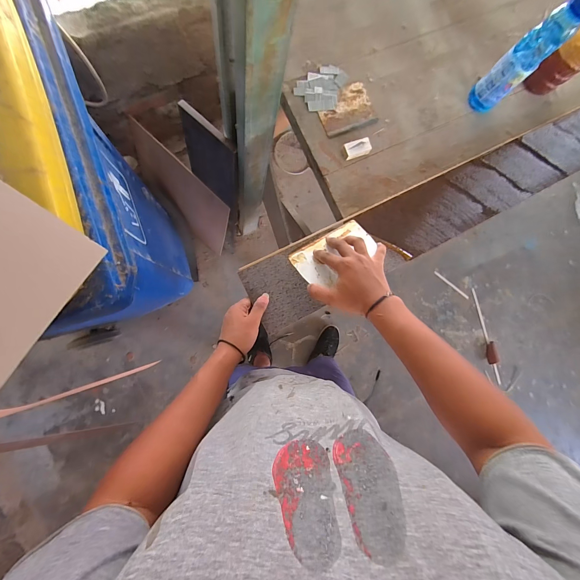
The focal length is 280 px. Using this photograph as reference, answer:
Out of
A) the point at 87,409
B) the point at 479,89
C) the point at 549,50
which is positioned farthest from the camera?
the point at 87,409

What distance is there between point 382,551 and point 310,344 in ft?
3.942

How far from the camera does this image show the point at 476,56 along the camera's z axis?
65.0 cm

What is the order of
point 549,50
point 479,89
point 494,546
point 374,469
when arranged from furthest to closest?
1. point 479,89
2. point 549,50
3. point 374,469
4. point 494,546

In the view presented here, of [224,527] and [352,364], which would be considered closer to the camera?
[224,527]

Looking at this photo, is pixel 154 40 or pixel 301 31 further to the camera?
pixel 154 40

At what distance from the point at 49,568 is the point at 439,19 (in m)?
1.071

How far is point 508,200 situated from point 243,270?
592 mm

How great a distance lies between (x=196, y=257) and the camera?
4.256ft

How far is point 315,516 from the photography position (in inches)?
7.66

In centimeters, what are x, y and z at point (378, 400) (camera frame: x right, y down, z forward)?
(43.6, 54.9, 137.5)

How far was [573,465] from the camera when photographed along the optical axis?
25.9cm

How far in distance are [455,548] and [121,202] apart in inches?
30.79

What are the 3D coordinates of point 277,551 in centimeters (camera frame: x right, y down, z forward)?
(-0.8, 15.9, 16.9)

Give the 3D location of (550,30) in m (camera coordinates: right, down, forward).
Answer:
(0.441, -0.438, 0.470)

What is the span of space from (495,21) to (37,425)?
2.019 metres

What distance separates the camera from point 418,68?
61.0cm

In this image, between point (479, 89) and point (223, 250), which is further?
point (223, 250)

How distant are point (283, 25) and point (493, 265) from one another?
1646mm

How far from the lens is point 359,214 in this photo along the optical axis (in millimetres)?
546

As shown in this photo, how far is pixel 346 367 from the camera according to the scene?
139.6cm

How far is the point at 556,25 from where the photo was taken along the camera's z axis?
1.512 feet

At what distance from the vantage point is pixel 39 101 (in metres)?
0.323
